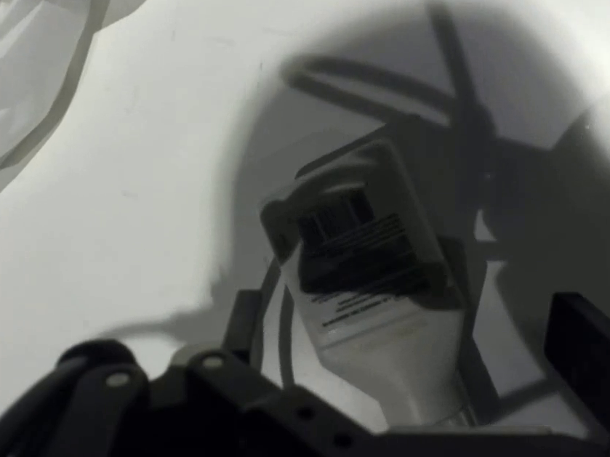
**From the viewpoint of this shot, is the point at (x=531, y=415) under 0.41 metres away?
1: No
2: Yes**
2: Yes

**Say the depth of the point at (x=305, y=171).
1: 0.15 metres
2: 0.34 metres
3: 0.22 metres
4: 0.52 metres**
3: 0.22 metres

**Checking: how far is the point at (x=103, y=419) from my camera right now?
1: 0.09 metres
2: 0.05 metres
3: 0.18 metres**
1: 0.09 metres

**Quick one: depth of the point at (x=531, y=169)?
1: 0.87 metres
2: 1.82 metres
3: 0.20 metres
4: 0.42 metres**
3: 0.20 metres

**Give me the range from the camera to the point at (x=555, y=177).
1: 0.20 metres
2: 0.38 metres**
1: 0.20 metres

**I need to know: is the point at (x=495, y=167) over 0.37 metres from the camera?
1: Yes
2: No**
2: No

